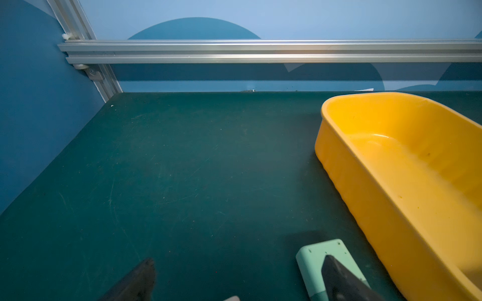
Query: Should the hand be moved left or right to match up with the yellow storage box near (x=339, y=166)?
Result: Right
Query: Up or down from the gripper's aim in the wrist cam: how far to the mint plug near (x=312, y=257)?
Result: 45 mm down
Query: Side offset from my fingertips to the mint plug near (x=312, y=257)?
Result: 63 mm right
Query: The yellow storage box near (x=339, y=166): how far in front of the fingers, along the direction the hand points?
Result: 110 mm
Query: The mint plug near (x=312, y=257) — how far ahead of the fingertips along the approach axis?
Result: 29 mm
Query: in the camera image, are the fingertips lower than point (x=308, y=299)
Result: No
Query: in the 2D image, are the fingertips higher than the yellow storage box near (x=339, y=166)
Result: No
